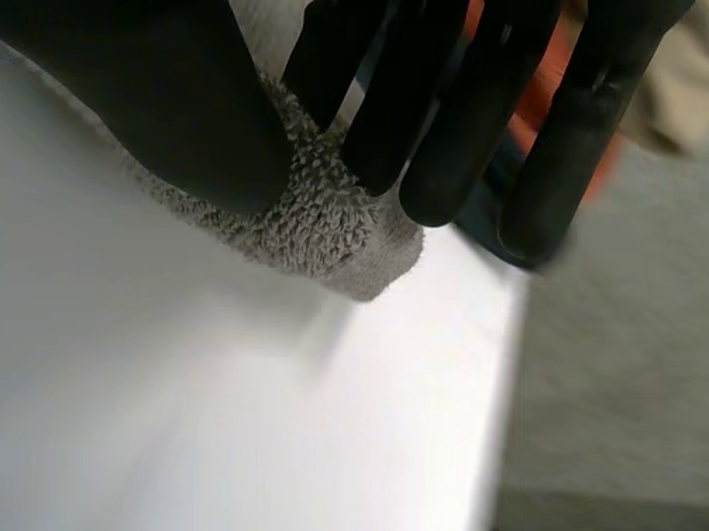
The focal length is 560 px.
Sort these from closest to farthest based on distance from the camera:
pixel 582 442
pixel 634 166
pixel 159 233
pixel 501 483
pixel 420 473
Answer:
pixel 159 233, pixel 420 473, pixel 634 166, pixel 582 442, pixel 501 483

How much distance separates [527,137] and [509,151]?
0.011 meters

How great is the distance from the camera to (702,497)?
1.021 metres

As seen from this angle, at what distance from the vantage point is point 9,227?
0.131 meters

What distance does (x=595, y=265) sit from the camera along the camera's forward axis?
0.796 m

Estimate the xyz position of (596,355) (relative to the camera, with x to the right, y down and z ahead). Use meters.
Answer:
(0.393, 0.146, 0.900)

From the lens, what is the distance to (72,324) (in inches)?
5.32

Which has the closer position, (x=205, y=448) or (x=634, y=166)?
(x=205, y=448)

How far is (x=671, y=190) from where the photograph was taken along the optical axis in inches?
27.14

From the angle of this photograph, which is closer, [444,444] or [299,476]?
[299,476]

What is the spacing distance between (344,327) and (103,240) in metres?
0.091

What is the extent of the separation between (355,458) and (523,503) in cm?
121.4

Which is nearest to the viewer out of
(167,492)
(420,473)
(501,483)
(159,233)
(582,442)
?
(167,492)

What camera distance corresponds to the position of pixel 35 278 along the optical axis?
0.132 m

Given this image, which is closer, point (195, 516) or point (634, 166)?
point (195, 516)

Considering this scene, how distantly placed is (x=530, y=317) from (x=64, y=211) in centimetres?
84.2

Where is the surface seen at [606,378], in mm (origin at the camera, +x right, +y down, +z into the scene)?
(420, 187, 924)

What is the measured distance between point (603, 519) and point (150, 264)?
1.286 m

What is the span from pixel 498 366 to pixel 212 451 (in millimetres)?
170

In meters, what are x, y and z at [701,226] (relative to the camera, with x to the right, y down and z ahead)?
(0.448, -0.051, 0.705)

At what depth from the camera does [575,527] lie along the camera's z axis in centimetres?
123.1

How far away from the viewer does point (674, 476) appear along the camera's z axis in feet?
3.320

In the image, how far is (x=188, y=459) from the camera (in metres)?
0.146
